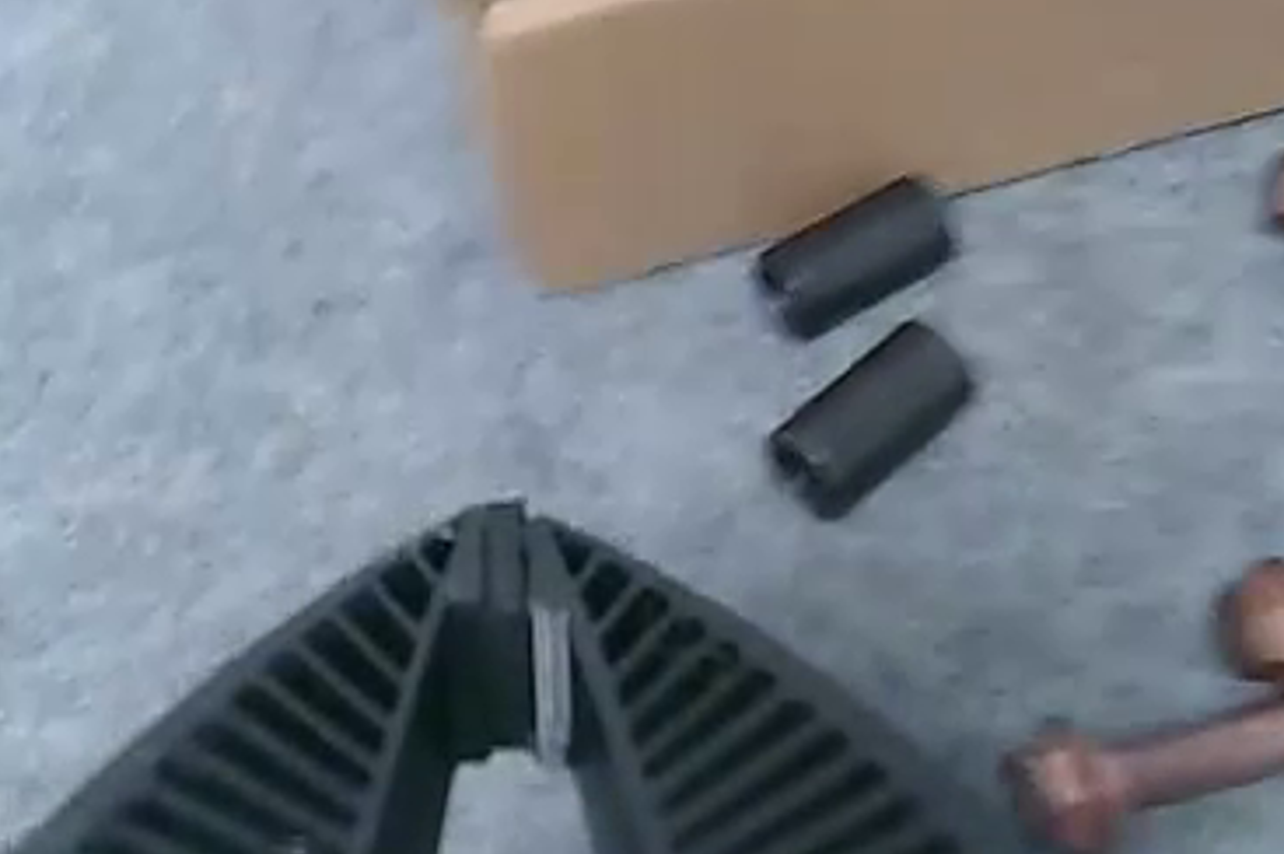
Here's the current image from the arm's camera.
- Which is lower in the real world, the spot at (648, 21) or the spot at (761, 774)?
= spot at (648, 21)
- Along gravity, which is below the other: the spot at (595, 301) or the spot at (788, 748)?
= spot at (595, 301)
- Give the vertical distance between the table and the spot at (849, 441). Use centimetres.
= 1.5
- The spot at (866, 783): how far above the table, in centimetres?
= 13.8
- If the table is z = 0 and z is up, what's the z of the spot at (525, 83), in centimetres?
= 5.5
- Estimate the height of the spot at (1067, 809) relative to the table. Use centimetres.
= 1.5
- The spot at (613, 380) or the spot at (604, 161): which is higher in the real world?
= spot at (604, 161)
